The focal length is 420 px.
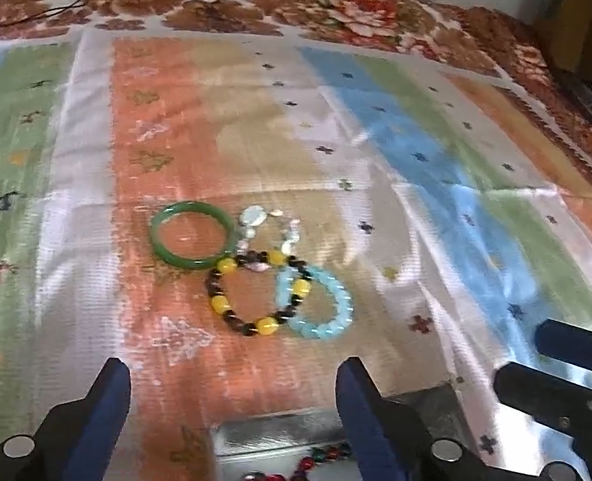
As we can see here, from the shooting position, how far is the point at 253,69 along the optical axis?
0.596 m

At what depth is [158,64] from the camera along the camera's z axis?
1.802 feet

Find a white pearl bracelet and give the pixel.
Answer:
(257, 218)

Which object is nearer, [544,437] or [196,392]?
[196,392]

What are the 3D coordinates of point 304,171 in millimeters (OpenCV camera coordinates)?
(9, -72, 440)

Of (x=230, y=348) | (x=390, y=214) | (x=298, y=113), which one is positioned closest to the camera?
(x=230, y=348)

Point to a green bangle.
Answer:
[191,236]

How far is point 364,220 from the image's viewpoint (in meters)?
0.408

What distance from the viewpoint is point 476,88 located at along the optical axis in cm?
84.2

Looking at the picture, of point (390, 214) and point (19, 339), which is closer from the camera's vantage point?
point (19, 339)

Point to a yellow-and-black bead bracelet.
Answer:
(253, 298)

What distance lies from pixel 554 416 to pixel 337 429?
134 millimetres

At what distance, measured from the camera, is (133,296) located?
0.289 m

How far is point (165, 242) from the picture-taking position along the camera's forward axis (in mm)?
335

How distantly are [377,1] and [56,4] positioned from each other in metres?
0.721

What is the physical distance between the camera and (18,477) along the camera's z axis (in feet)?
0.187

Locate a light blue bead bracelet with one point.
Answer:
(318,305)

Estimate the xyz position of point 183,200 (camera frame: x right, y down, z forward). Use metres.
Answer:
(-0.101, -0.037, 0.374)

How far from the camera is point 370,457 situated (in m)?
0.089

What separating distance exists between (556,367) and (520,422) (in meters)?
0.094

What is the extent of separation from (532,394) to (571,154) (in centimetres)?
83.7
